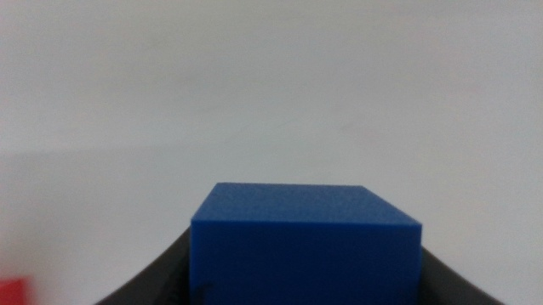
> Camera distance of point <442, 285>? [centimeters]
8.4 cm
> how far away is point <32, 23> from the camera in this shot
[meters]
0.321 m
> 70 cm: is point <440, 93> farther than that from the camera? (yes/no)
No
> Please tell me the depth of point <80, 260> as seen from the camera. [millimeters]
302 mm
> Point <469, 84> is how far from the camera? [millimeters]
341 mm
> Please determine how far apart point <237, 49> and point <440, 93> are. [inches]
7.1 in
